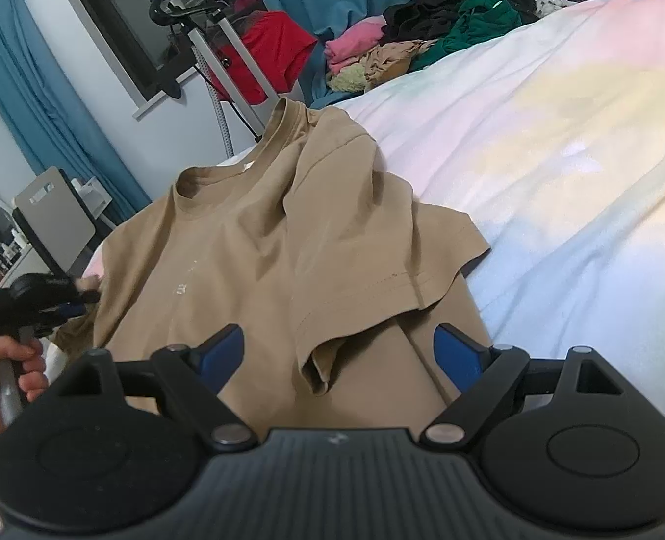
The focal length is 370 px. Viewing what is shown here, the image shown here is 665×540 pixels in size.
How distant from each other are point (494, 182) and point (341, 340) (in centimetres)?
15.4

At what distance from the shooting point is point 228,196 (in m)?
0.439

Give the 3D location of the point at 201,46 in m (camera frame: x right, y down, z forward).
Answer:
(-0.373, -0.618, 0.831)

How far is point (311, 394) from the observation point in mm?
184

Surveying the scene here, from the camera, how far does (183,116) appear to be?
1504mm

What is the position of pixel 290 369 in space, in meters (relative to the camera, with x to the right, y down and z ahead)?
(-0.024, 0.057, 0.202)

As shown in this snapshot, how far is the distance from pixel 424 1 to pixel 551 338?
1.246 m

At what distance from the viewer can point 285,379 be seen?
7.76 inches

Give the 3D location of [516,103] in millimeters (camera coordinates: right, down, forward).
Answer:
(171, -152, 281)

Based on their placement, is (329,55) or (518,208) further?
(329,55)

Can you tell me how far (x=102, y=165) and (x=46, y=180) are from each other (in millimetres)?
525

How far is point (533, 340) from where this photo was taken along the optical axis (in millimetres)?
149

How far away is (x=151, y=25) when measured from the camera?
4.349 feet

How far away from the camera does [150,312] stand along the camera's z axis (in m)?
0.340

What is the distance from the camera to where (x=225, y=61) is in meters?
0.903

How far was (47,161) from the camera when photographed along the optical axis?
4.800 feet

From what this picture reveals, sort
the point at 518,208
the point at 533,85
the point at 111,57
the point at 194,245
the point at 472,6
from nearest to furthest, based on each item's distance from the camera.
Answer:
the point at 518,208 < the point at 533,85 < the point at 194,245 < the point at 472,6 < the point at 111,57

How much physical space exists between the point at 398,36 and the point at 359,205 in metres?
1.075

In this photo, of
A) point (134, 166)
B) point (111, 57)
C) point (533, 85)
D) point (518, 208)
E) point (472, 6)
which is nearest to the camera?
point (518, 208)

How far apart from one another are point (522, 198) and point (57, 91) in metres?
2.027

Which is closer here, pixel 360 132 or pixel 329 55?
pixel 360 132

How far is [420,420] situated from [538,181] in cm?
17.2
